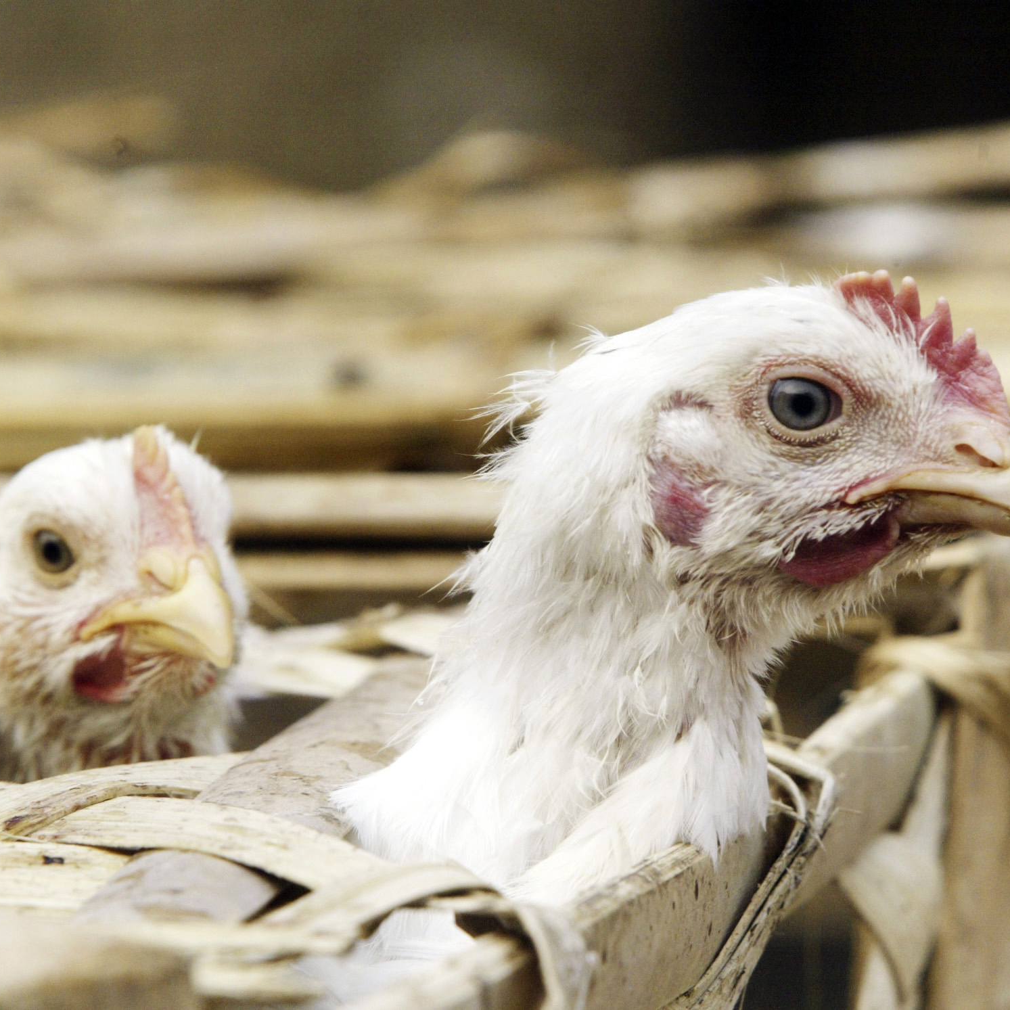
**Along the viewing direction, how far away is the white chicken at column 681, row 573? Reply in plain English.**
32 centimeters from the camera.

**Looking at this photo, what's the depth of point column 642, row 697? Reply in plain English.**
Somewhere near 32 centimeters.

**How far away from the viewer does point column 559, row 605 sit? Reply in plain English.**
32 centimeters or so.

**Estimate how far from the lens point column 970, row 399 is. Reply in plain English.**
Roughly 33 centimeters.

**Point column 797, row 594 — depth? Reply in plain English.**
Approximately 33 centimeters.

